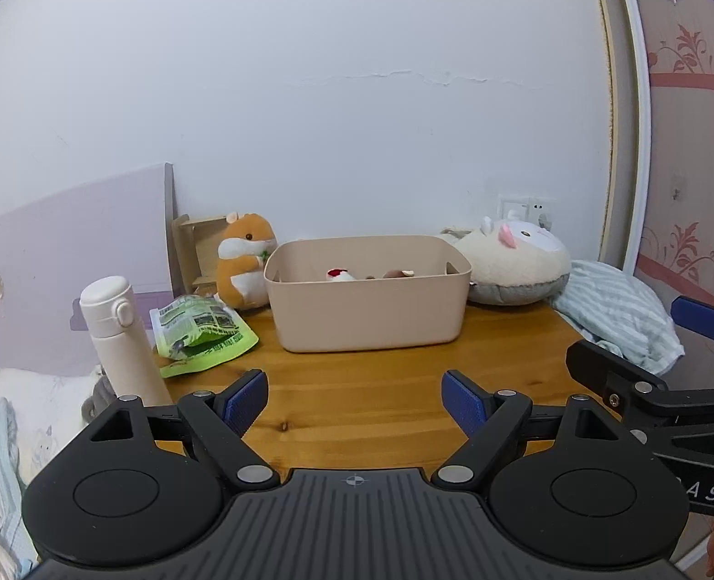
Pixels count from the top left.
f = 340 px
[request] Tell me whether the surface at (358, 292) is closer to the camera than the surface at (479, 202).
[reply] yes
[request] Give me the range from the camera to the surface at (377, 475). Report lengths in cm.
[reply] around 6.0cm
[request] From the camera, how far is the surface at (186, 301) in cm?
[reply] around 58.5cm
